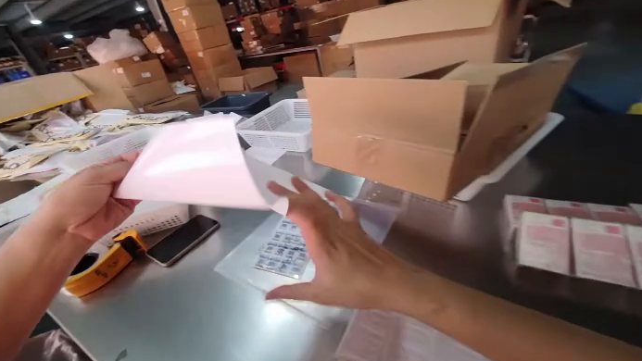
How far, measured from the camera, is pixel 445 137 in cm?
43.3

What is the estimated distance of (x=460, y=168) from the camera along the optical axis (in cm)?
47.6

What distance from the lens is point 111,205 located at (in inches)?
9.19

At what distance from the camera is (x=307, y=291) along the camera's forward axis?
0.285 m

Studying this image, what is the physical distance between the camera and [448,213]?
0.726m

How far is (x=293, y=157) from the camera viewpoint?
984 mm

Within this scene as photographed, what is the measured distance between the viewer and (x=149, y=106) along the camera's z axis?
385.7 cm

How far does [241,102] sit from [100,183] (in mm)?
2184

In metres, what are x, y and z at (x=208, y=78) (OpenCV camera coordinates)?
(-1.697, -2.097, 4.046)

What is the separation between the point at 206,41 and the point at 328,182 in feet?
13.400

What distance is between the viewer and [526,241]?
0.538 m

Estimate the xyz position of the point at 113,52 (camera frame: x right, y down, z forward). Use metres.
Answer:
(-3.170, -2.611, 3.631)

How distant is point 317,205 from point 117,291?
619mm

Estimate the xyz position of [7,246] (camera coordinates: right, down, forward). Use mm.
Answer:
(-226, 68, 178)

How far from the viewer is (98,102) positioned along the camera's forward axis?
5.503ft
